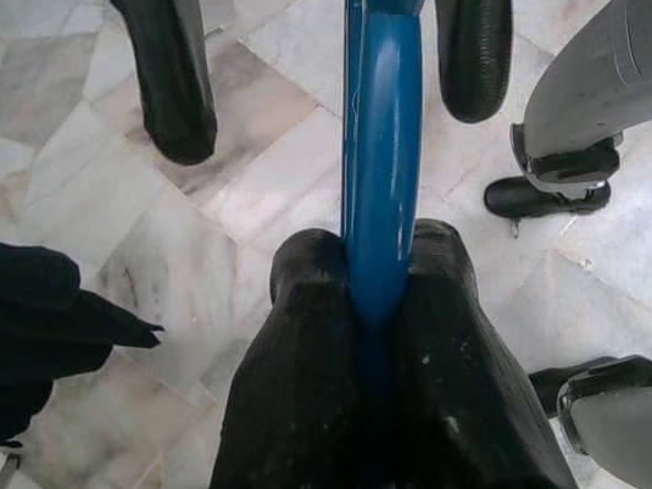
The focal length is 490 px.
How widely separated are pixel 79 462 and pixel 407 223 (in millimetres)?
1074

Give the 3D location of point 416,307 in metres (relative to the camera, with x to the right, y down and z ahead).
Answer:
(0.012, 0.009, 0.067)

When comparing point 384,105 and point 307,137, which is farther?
point 307,137

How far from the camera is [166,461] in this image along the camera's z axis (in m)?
0.897

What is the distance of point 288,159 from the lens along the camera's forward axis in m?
0.910

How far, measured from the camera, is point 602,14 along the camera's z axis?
29.7 centimetres

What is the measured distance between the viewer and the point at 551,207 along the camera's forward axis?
2.481ft

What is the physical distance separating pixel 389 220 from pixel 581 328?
0.782 m

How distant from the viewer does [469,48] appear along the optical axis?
0.266 feet

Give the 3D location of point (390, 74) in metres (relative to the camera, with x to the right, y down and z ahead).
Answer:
(0.009, -0.023, 0.067)

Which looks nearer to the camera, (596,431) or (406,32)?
(406,32)

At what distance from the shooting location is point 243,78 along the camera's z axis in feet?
3.131

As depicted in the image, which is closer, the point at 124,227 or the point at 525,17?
the point at 525,17

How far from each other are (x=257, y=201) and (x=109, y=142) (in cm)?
36.1

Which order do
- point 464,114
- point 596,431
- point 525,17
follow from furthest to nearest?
point 525,17
point 596,431
point 464,114

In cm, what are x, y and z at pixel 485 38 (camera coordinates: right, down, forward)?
(2.6, -3.4, 8.0)

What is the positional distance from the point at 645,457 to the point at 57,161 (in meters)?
1.100

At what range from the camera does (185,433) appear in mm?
895

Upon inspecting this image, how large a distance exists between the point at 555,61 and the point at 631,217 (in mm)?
501

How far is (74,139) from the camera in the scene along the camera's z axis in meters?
1.031

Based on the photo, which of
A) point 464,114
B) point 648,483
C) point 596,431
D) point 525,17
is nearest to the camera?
point 464,114

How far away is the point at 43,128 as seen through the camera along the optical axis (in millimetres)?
1055
